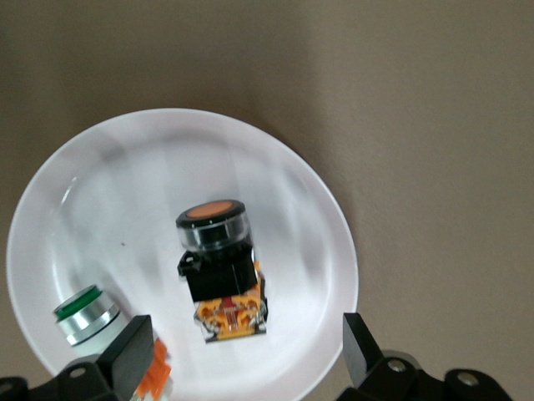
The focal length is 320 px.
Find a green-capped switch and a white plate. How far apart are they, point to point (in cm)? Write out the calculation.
Green-capped switch: pixel (84, 314), depth ≈ 16.3 cm
White plate: pixel (274, 166), depth ≈ 16.7 cm
Difference in the image plane ≈ 12.3 cm
Depth difference = 16.7 − 16.3 = 0.4 cm
Straight-line distance = √(difference in the image plane² + depth difference²) = √(12.3² + 0.4²) = 12.3 cm
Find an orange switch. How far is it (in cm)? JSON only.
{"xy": [219, 262], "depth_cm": 15.4}
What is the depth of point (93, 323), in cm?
16.4
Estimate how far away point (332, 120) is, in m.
0.169
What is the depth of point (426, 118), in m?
0.169
